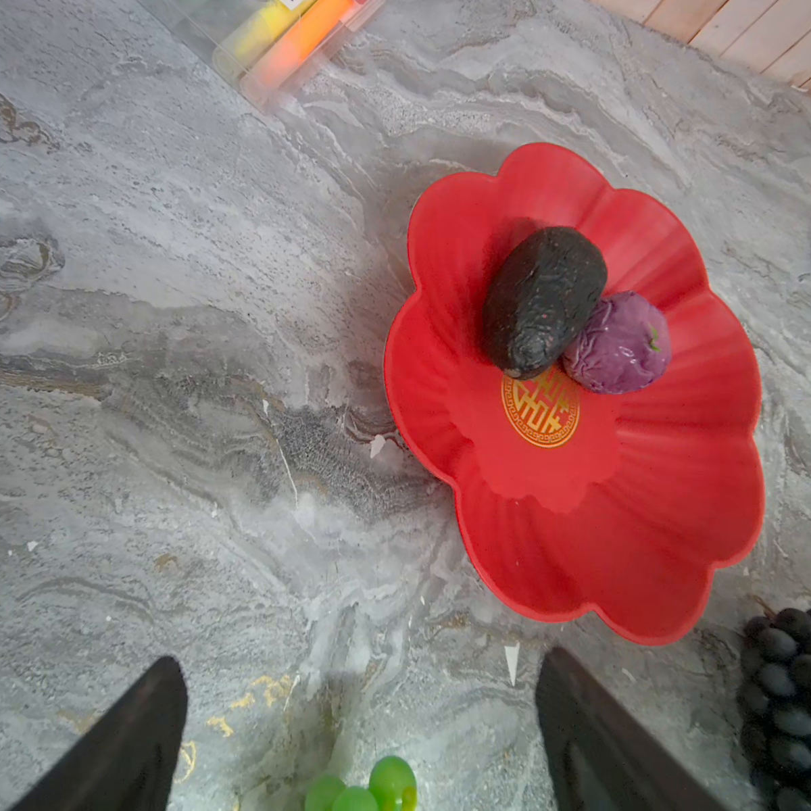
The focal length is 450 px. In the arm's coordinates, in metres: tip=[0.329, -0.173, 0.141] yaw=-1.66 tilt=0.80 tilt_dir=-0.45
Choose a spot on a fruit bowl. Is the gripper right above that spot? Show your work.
Fruit bowl: pixel (602, 583)
Going straight down, the gripper lands at: (270, 604)
Error right in the image ~ 0.167 m
Error up in the image ~ 0.005 m
Image right, in the arm's axes = (cos(yaw), sin(yaw)) = (cos(-1.66), sin(-1.66)) = (-0.089, -0.996)
Image up, in the arm's axes = (-sin(yaw), cos(yaw)) = (0.996, -0.089)
Move = error right * image right + error up * image up = 0.167 * (-0.089, -0.996) + 0.005 * (0.996, -0.089) = (-0.010, -0.167) m
New position = tip + move = (0.329, -0.173) + (-0.010, -0.167) = (0.319, -0.340) m
Length of the move = sqrt((-0.010)**2 + (-0.167)**2) = 0.167 m
Lined up (within 0.02 m)? 0.167 >= 0.02, so no
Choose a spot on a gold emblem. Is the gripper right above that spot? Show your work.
Gold emblem: pixel (540, 414)
Going straight down, the gripper lands at: (270, 604)
Error right in the image ~ 0.160 m
Error up in the image ~ 0.096 m
Image right, in the arm's axes = (cos(yaw), sin(yaw)) = (cos(-1.66), sin(-1.66)) = (-0.089, -0.996)
Image up, in the arm's axes = (-sin(yaw), cos(yaw)) = (0.996, -0.089)
Move = error right * image right + error up * image up = 0.160 * (-0.089, -0.996) + 0.096 * (0.996, -0.089) = (0.081, -0.168) m
New position = tip + move = (0.329, -0.173) + (0.081, -0.168) = (0.410, -0.341) m
Length of the move = sqrt(0.081**2 + (-0.168)**2) = 0.187 m
Lined up (within 0.02 m)? 0.187 >= 0.02, so no
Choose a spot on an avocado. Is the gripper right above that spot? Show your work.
Avocado: pixel (544, 309)
Going straight down, the gripper lands at: (270, 604)
Error right in the image ~ 0.125 m
Error up in the image ~ 0.132 m
Image right, in the arm's axes = (cos(yaw), sin(yaw)) = (cos(-1.66), sin(-1.66)) = (-0.089, -0.996)
Image up, in the arm's axes = (-sin(yaw), cos(yaw)) = (0.996, -0.089)
Move = error right * image right + error up * image up = 0.125 * (-0.089, -0.996) + 0.132 * (0.996, -0.089) = (0.120, -0.136) m
New position = tip + move = (0.329, -0.173) + (0.120, -0.136) = (0.449, -0.309) m
Length of the move = sqrt(0.120**2 + (-0.136)**2) = 0.181 m
Lined up (within 0.02 m)? 0.181 >= 0.02, so no
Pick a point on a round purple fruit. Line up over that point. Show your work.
Round purple fruit: pixel (617, 343)
Going straight down, the gripper lands at: (270, 604)
Error right in the image ~ 0.175 m
Error up in the image ~ 0.122 m
Image right, in the arm's axes = (cos(yaw), sin(yaw)) = (cos(-1.66), sin(-1.66)) = (-0.089, -0.996)
Image up, in the arm's axes = (-sin(yaw), cos(yaw)) = (0.996, -0.089)
Move = error right * image right + error up * image up = 0.175 * (-0.089, -0.996) + 0.122 * (0.996, -0.089) = (0.106, -0.185) m
New position = tip + move = (0.329, -0.173) + (0.106, -0.185) = (0.435, -0.358) m
Length of the move = sqrt(0.106**2 + (-0.185)**2) = 0.213 m
Lined up already (within 0.02 m)? 0.213 >= 0.02, so no
